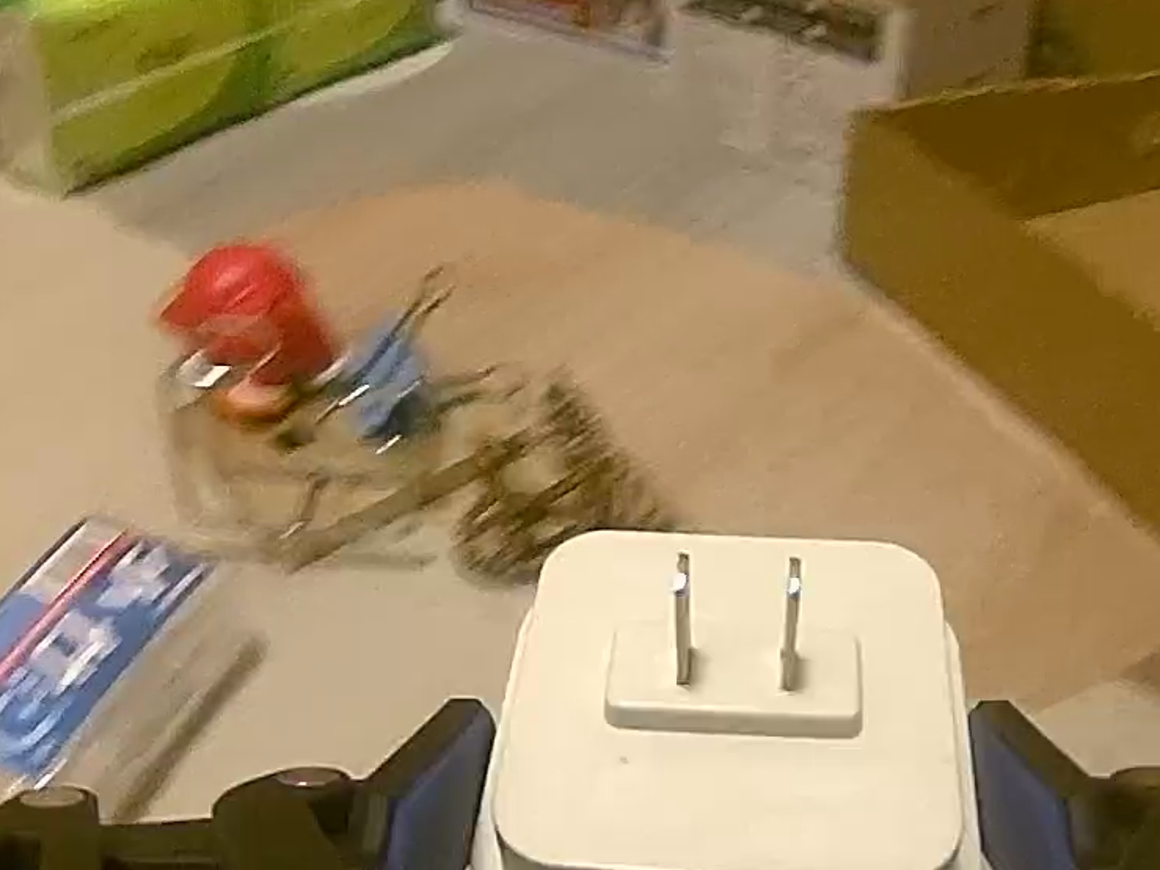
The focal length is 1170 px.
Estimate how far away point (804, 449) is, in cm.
36.7
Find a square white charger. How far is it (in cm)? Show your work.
Pixel: (727, 763)
Endpoints: (492, 758), (972, 780)
Size in the image = sqrt((972 - 492)**2 + (780 - 758)**2) = 481 px
Real size ~ 5.3 cm
Depth = focal length * real size / size in the image = 1170 * 5.3 / 481 = 12.9 cm
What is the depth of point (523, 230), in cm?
47.3
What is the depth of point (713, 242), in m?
0.47
